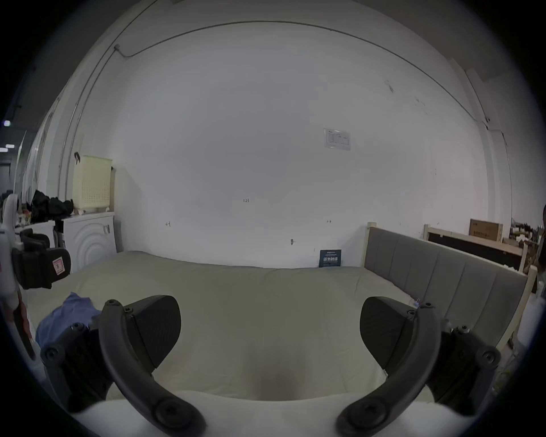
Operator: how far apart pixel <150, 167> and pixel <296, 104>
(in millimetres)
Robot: 1295 mm.
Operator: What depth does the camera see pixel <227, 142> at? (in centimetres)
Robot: 106.7 cm.
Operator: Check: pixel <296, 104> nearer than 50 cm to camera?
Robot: No.
